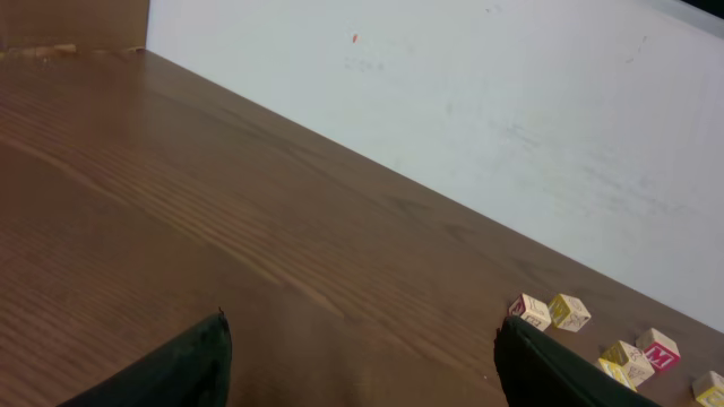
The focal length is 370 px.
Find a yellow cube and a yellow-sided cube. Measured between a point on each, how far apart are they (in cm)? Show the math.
Yellow cube: pixel (622, 354), depth ~ 38.6 cm
Yellow-sided cube: pixel (569, 312), depth ~ 41.6 cm
Offset across the image ~ 5.4 cm
Depth offset = 41.6 - 38.6 = 3.0 cm
Distance = sqrt(offset across the image**2 + depth offset**2) = sqrt(5.4**2 + 3.0**2) = 6.2 cm
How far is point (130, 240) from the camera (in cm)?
29.8
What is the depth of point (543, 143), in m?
0.538
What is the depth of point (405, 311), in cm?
35.4
